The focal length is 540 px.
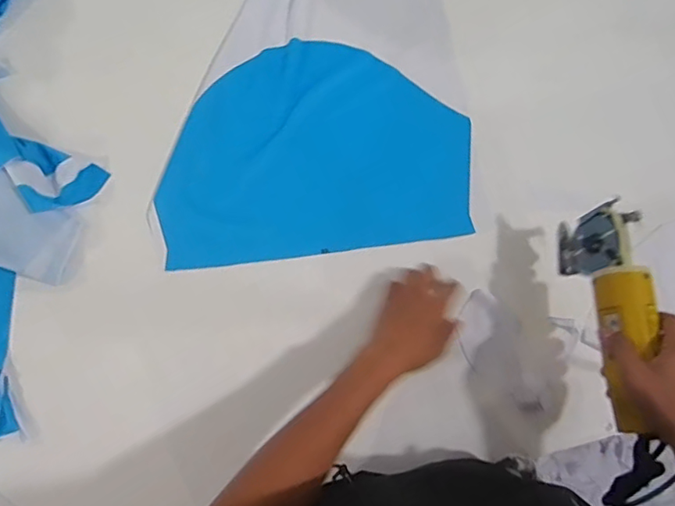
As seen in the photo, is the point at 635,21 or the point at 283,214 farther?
the point at 635,21

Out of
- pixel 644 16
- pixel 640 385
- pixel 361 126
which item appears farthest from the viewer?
pixel 644 16

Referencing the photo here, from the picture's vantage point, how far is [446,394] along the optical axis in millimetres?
656

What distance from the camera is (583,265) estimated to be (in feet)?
2.01

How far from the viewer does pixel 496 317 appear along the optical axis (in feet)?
2.21

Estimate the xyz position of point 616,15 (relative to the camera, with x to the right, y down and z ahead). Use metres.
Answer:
(0.566, -0.482, 1.060)

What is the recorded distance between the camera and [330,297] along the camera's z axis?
66.3cm

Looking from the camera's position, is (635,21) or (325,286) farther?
(635,21)

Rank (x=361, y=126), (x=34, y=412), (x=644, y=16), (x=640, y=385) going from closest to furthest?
(x=640, y=385) → (x=34, y=412) → (x=361, y=126) → (x=644, y=16)

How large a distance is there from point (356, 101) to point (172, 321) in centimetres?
37.5

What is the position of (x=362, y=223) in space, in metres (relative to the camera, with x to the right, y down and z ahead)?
(0.035, -0.040, 0.737)

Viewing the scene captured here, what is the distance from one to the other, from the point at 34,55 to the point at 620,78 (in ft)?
3.51

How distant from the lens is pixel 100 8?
0.79m

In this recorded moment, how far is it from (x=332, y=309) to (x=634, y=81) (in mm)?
860

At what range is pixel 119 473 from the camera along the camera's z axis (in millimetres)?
643

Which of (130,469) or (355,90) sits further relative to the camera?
(355,90)

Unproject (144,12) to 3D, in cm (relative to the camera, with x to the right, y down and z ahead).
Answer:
(-27.6, -34.5, 78.9)

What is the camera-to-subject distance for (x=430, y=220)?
72.0 centimetres

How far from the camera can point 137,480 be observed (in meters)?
0.65

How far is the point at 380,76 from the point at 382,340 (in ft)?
1.24

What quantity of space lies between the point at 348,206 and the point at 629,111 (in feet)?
2.45

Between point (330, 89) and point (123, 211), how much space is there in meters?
0.32

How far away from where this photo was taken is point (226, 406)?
0.66m
